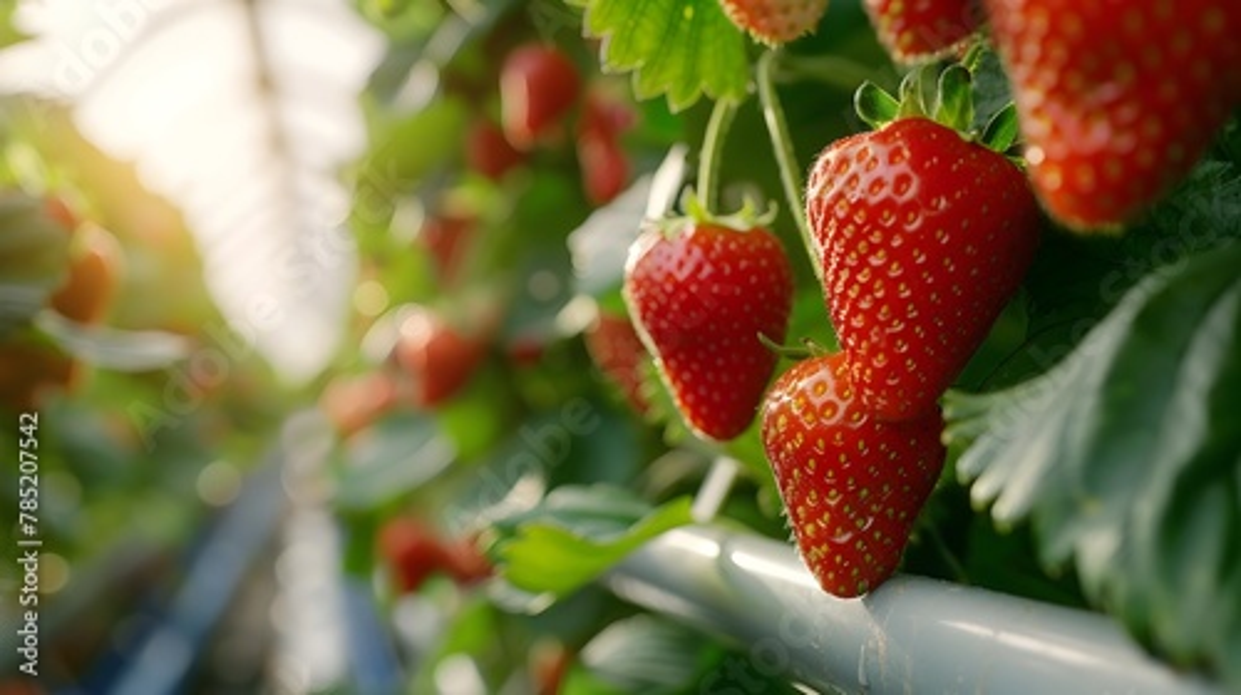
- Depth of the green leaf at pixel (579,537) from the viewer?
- about 43.0 centimetres
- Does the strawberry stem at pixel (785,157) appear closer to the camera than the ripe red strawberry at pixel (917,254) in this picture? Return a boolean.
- false
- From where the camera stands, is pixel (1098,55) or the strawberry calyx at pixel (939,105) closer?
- pixel (1098,55)
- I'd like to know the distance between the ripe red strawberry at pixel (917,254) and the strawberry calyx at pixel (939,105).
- about 2.4 centimetres
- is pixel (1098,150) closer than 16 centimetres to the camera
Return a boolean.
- false
